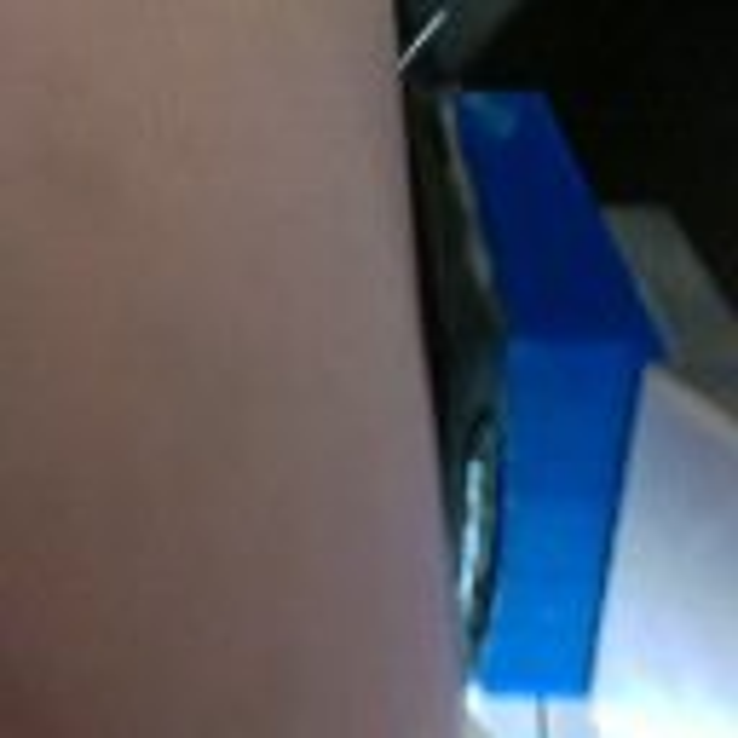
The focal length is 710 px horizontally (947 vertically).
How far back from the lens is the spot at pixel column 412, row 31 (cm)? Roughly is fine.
36cm
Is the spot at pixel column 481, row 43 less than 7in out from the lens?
no
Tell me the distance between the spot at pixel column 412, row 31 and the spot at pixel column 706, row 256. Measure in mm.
164mm
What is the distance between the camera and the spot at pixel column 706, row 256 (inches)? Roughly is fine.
11in
